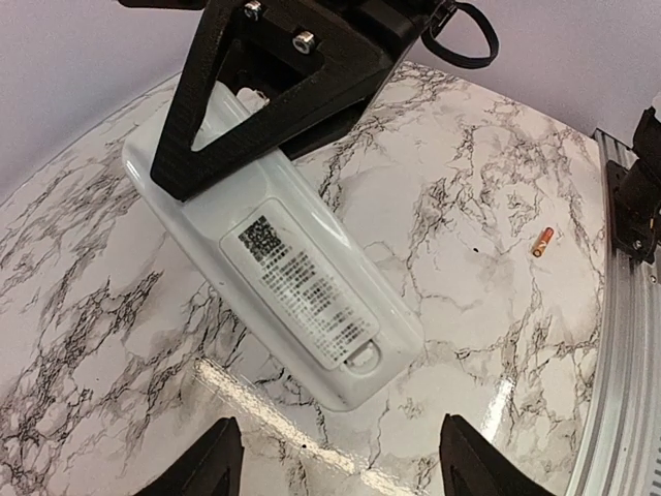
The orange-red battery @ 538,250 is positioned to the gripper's right.
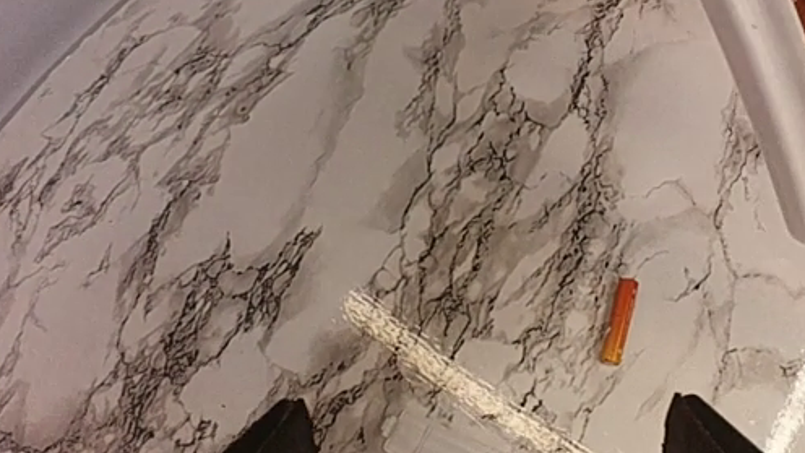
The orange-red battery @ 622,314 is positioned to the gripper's right.
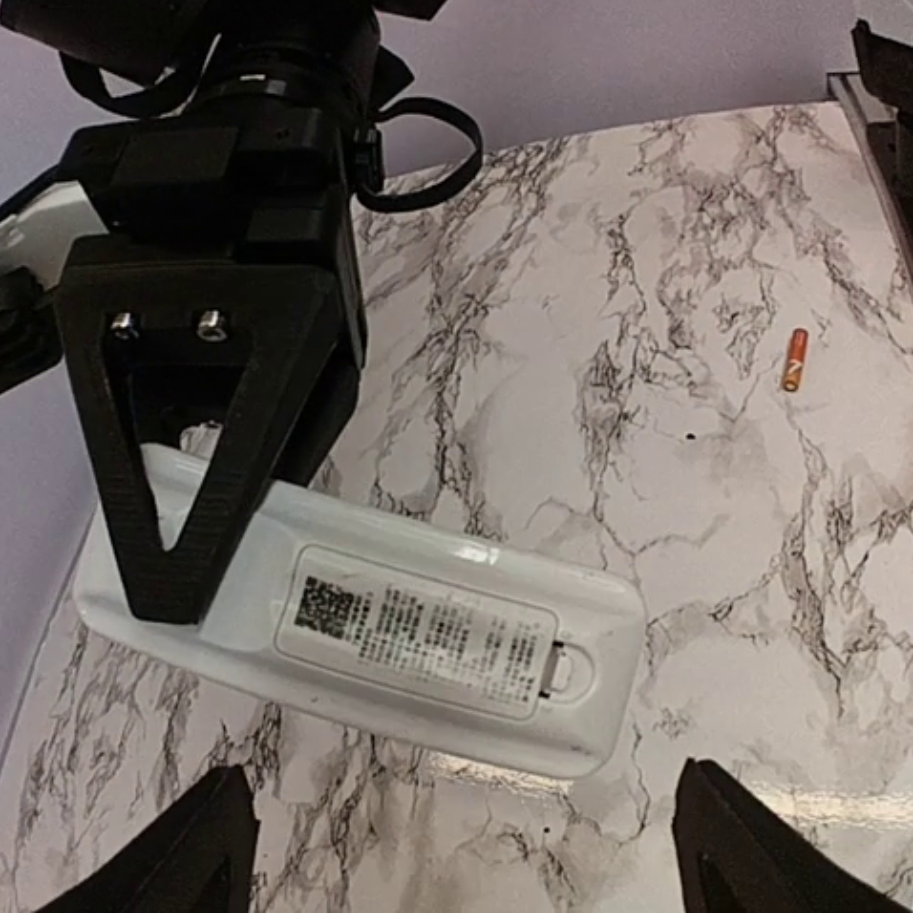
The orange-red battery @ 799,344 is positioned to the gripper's right.
